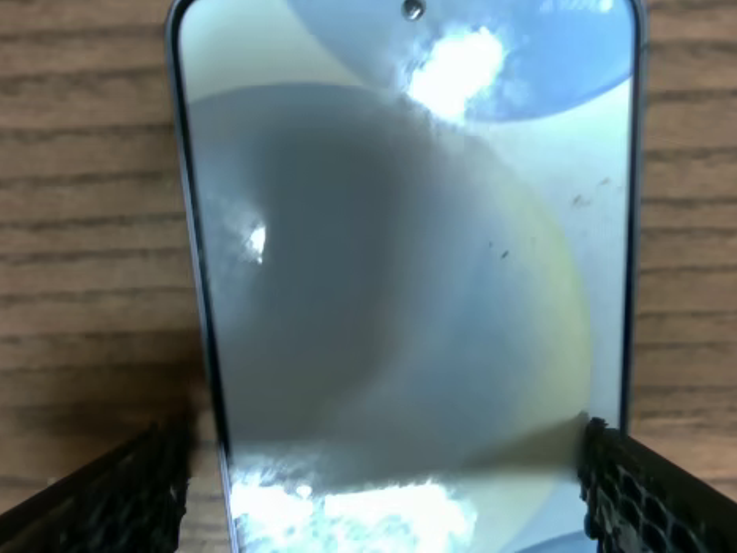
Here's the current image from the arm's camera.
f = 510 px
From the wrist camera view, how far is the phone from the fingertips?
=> 6.0 centimetres
